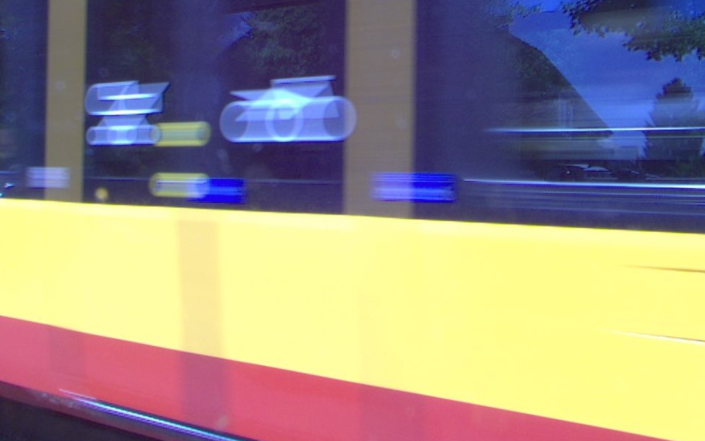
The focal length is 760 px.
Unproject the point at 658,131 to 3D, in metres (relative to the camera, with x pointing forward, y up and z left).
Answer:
(1.93, 0.22, -0.77)

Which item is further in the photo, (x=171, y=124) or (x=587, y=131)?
(x=171, y=124)

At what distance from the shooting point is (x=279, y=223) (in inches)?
97.4

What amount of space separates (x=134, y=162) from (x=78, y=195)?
350mm

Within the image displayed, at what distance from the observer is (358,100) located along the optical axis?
233 cm

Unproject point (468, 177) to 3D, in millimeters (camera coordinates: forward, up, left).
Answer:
(2172, 119, -332)

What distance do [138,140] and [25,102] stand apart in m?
0.81

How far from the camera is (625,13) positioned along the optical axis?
6.49 ft

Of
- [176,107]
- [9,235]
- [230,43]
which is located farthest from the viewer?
[9,235]

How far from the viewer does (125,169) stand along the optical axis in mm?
2814

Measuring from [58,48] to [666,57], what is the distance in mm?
2750

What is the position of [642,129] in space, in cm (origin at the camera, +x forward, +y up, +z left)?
(196, 23, -75)

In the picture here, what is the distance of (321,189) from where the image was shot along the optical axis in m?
2.37

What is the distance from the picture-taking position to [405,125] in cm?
228

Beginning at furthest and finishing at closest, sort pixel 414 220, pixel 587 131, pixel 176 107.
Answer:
1. pixel 176 107
2. pixel 414 220
3. pixel 587 131

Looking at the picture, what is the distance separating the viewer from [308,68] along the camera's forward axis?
8.02 feet

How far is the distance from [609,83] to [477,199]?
1.57ft

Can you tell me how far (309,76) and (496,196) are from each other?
71 centimetres

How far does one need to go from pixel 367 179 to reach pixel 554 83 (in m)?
0.66

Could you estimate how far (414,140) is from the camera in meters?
2.28

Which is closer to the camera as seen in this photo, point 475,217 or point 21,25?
point 475,217

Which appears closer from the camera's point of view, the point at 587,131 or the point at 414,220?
the point at 587,131

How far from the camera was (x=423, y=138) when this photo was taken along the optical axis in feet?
7.73
